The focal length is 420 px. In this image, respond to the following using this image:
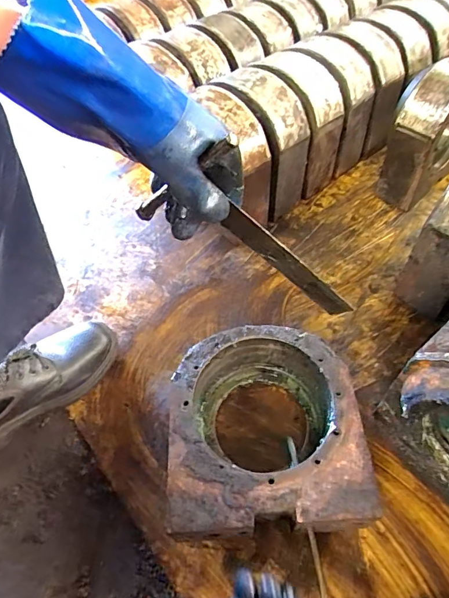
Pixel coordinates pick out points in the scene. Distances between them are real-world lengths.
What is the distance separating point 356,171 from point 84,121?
705 millimetres

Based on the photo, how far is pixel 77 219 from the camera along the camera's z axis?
839mm

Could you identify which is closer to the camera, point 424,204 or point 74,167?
point 424,204

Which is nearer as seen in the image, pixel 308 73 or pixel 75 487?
pixel 75 487

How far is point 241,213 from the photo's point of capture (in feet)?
1.274

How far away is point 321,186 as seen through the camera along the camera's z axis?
0.845 metres

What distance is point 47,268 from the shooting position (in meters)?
0.519

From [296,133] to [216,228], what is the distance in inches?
8.96

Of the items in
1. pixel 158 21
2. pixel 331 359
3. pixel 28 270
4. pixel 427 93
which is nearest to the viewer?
pixel 28 270

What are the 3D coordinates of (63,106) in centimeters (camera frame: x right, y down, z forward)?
(-11.3, -13.6, 29.4)

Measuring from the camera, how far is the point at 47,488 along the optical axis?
0.557m

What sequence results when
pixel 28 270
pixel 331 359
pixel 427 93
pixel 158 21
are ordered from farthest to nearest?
pixel 158 21, pixel 427 93, pixel 331 359, pixel 28 270

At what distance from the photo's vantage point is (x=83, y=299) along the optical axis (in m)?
0.726

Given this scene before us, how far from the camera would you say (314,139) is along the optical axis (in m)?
0.726

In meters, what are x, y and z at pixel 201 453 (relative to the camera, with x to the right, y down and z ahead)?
(-0.025, 0.172, 0.478)

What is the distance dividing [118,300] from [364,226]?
478 millimetres

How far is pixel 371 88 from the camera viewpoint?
75.7 centimetres

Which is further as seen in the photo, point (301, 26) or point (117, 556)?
point (301, 26)

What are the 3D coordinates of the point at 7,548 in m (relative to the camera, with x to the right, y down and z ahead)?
(-0.258, 0.297, 0.524)

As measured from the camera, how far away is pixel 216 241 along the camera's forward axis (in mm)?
792

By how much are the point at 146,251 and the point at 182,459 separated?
424 millimetres

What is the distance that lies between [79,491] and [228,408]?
0.217 meters

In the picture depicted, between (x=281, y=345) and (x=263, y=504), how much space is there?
19.7 cm
